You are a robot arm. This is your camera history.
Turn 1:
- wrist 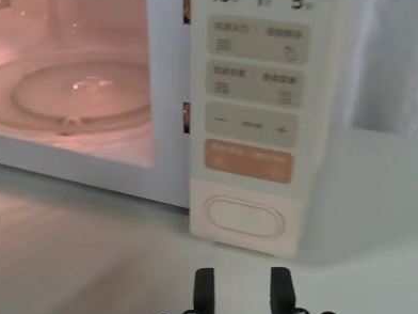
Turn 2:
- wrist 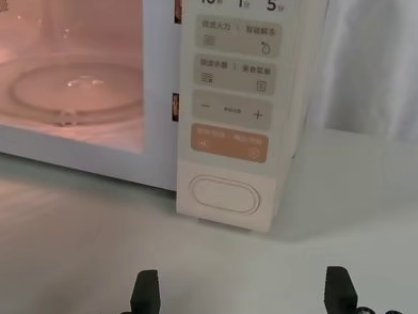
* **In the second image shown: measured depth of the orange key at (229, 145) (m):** 0.315
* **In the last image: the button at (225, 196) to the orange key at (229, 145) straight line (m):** 0.046
